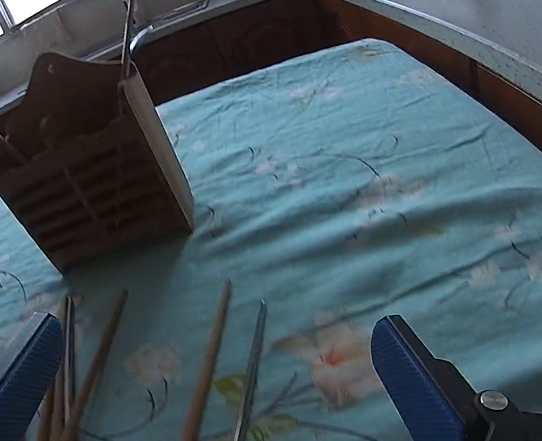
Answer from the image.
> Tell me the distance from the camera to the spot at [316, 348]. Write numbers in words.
Twenty-two centimetres.
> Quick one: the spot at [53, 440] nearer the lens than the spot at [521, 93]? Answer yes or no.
Yes.
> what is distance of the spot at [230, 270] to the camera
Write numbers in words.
Twenty-nine centimetres.
